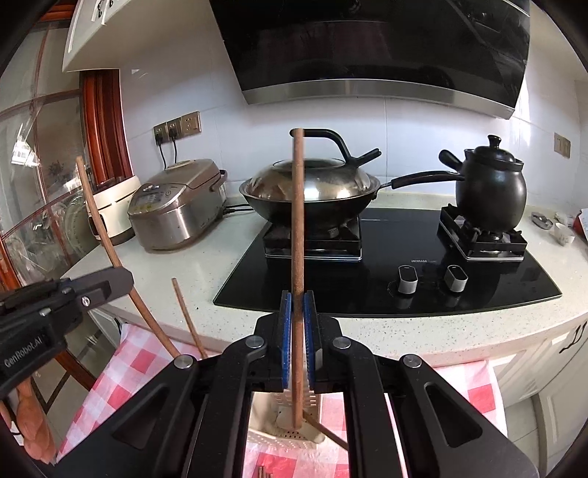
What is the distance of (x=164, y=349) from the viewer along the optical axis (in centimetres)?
40.1

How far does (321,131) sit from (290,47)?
282 mm

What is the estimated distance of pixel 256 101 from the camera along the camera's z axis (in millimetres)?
606

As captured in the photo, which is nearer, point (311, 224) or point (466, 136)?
point (311, 224)

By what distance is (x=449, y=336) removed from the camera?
0.876 ft

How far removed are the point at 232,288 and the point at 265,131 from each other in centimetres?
56.6

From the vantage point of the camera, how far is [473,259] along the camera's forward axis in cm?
40.1

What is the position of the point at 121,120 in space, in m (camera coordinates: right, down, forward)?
(-0.870, -0.617, 0.757)

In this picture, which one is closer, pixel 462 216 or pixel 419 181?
pixel 419 181

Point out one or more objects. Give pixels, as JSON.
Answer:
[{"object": "basket", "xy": [290, 436]}]

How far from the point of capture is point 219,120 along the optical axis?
2.380 feet

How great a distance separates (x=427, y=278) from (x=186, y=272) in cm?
53.2

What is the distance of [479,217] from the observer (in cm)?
39.7

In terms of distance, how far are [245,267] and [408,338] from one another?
0.35m

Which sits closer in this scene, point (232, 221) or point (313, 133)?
point (313, 133)

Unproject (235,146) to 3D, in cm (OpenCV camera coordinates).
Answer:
(-22.2, -36.1, 76.9)

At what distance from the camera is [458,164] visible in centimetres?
45.9

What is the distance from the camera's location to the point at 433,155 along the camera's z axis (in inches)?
25.13
